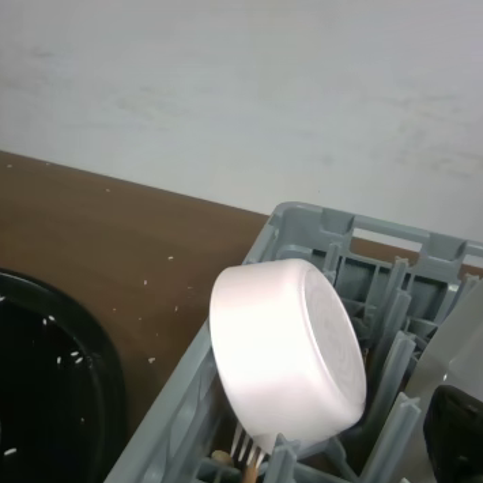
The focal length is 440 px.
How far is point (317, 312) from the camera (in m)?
0.243
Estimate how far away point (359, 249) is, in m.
0.426
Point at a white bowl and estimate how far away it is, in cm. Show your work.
Position in the image: (286, 348)
Edges: (257, 265), (316, 441)
Size in the image = √((316 - 257)² + (441 - 265)²) = 186 px
Real size ≈ 9.9 cm
Distance = focal length × real size / size in the image = 440 × 9.9 / 186 = 23.4 cm
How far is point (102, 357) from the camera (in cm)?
33.8
